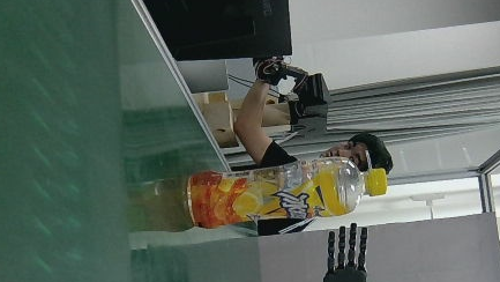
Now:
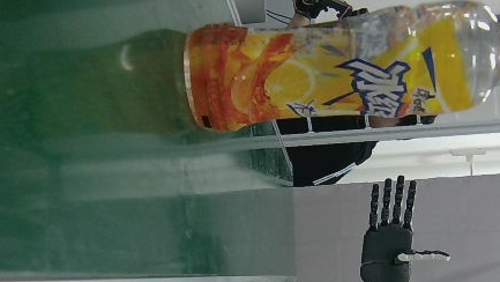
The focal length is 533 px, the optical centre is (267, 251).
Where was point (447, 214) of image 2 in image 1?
[402, 255]
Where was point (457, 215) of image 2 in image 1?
[411, 256]
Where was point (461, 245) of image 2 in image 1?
out of view
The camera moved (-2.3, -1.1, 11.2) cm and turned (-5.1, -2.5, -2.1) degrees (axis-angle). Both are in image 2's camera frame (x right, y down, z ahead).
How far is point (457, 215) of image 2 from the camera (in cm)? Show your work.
Match in image 1: (411, 256)
Lens distortion: small
Corrected for the turn = (411, 256) rotated by (5.1, 2.5, 2.1) degrees = (437, 214)
Parallax in x = 437 − 457 = -20 px
Pixels from centre = 437 − 267 = 170 px
Depth = (focal length × move right − pixels from centre × move ahead) ÷ parallax = (533 × (-2.3) − 170 × 11.2) ÷ (-20) = (-1225.9 − 1904) ÷ (-20) = -3129.9 ÷ (-20) = 156.5 cm
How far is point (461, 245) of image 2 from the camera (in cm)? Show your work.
Match in image 1: out of view, so can't triangulate
Estimated depth ≈ 153.4 cm
